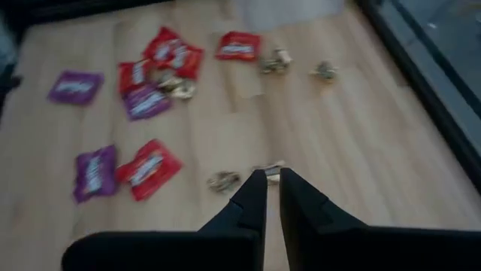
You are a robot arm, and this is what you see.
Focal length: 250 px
**Question:** Scanning the photo bottom row first and moving up, which gets encountered later, the purple candy packet at column 146, row 102 or the red packet at column 154, row 165?
**Answer:** the purple candy packet

**Question:** If you counted objects on each side of the photo's vertical midline, which side's count, left or right, would leave out the red packet at column 154, row 165?
**Answer:** right

